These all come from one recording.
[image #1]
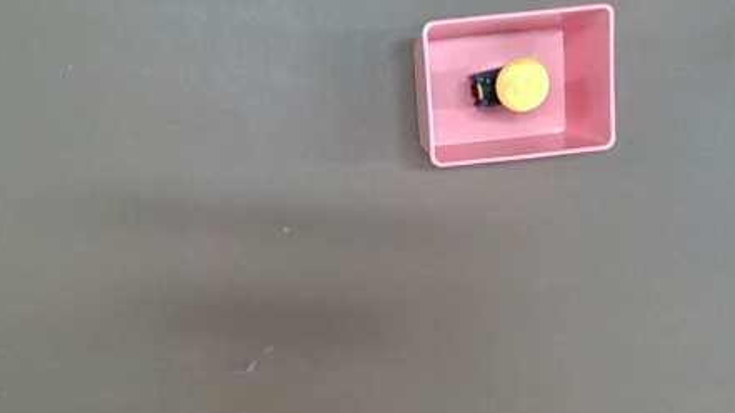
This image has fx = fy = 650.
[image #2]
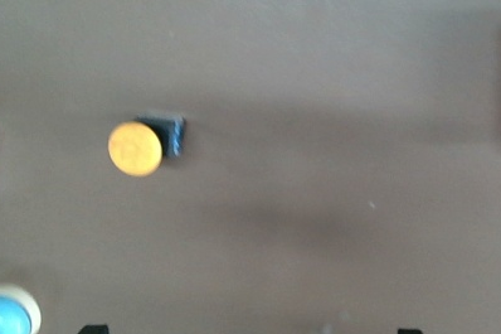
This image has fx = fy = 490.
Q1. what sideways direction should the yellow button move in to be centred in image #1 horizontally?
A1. left

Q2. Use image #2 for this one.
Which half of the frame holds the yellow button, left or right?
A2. left

